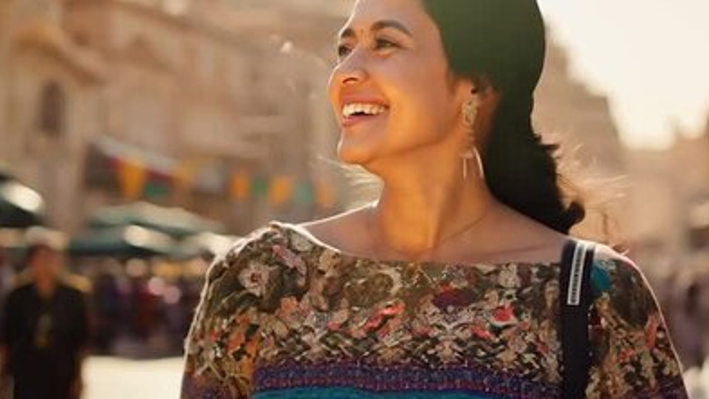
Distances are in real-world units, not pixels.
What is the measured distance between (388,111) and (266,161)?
6582 centimetres

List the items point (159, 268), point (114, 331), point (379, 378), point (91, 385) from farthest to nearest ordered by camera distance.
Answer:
point (159, 268)
point (114, 331)
point (91, 385)
point (379, 378)

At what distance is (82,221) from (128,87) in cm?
892

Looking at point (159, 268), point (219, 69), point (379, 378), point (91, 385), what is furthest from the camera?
point (219, 69)

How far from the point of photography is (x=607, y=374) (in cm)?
313

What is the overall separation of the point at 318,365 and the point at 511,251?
0.39m

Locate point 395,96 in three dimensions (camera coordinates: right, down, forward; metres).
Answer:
(0.07, -0.17, 3.25)

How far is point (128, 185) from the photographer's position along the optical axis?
4814cm

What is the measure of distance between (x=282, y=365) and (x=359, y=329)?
0.46 feet

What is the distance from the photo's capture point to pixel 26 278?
11.0m

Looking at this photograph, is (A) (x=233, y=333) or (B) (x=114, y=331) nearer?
(A) (x=233, y=333)

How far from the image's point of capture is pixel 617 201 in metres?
3.57

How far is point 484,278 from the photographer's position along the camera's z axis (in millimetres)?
3211

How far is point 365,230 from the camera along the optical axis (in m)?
3.38

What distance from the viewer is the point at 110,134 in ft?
179

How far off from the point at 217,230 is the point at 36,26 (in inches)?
342

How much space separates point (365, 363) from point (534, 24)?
2.18 ft

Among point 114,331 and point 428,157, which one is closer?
point 428,157

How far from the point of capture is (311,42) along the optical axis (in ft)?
234

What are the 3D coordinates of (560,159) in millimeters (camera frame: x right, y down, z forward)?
(371, -72, 3520)

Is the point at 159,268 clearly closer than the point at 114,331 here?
No

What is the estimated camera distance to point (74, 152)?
4784 centimetres

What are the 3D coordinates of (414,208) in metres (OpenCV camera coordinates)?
(0.10, 0.02, 3.32)
